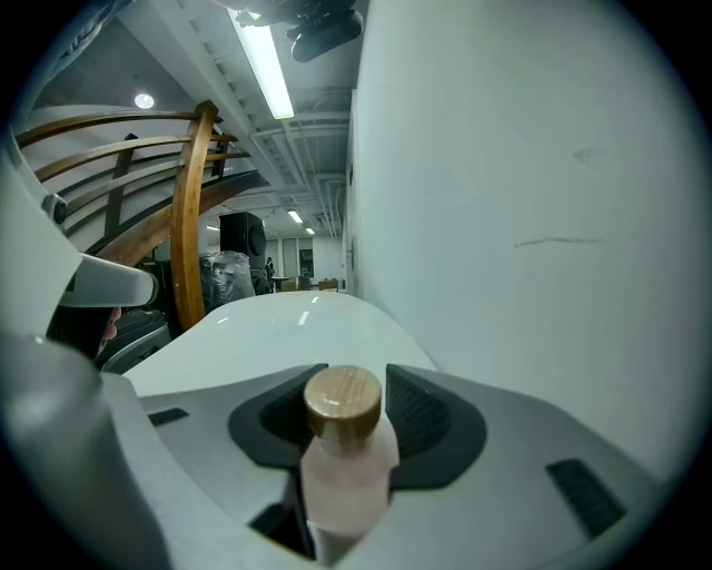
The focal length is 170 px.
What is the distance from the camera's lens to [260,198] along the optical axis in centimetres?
208.4

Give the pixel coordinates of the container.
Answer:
[343,469]

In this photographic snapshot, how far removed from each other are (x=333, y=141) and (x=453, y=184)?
154.4cm

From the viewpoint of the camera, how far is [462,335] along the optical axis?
0.134m

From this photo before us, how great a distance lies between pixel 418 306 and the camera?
22.3 centimetres

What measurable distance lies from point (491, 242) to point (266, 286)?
6.952 feet

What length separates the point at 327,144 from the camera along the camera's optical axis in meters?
1.171

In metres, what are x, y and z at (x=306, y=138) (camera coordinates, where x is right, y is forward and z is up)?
(-0.405, 1.032, 1.158)

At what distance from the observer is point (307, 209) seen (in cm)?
262.2

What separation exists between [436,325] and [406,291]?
95 mm

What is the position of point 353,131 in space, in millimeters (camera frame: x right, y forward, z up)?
(-28, 741, 862)

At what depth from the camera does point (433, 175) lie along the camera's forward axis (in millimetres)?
158

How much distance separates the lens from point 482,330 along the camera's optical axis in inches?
4.35

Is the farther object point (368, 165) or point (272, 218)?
point (272, 218)

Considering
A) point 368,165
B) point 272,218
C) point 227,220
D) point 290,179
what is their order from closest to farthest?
point 368,165
point 227,220
point 290,179
point 272,218

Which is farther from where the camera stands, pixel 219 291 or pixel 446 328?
pixel 219 291

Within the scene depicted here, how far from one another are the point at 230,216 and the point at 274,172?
2.062 feet

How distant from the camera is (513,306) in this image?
83mm
